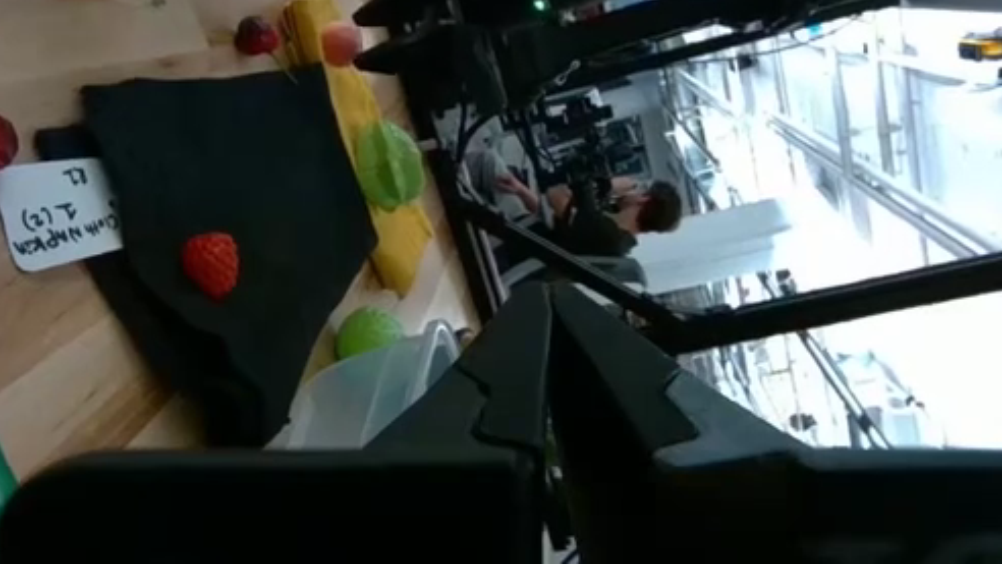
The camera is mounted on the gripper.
1. Setting something down next to the white tag at [56, 204] but not between the red berry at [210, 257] and the white tag at [56, 204], which side of the white tag at [56, 204] should it go, left or right?
left
2. If the camera image were flipped horizontally, on which side of the white tag at [56, 204] would the red berry appear, right or left?
left
